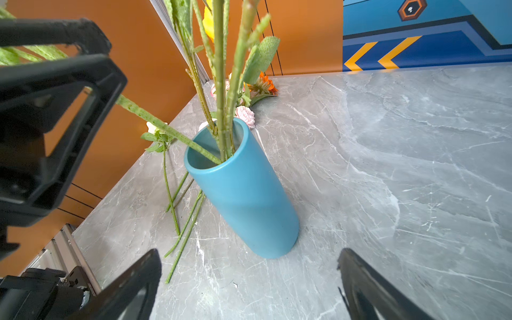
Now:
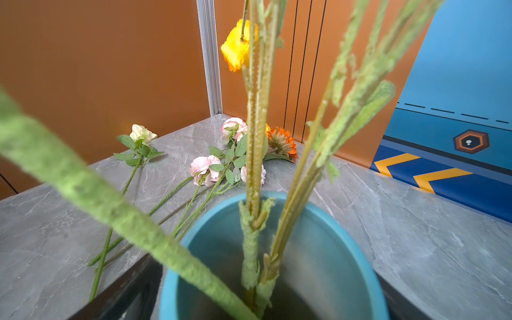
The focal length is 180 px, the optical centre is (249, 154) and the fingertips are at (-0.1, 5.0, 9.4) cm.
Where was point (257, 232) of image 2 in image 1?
[216, 132]
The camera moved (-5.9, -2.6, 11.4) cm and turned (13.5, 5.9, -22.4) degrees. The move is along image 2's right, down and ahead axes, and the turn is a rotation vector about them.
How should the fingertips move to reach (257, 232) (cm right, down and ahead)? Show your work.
Match in image 1: (216, 132)
Lens distortion: small, but non-square pixels can throw off triangulation
Depth by eye ≈ 8.1 cm
Right of the camera ≈ 0.3 cm
Down from the camera ≈ 3.3 cm
From the fingertips = (right, down, depth) - fingertips = (0.3, 3.3, 8.1) - (-0.1, 5.0, 9.4) = (0.4, -1.7, -1.3) cm
Would closing now pinch that exact spot? no
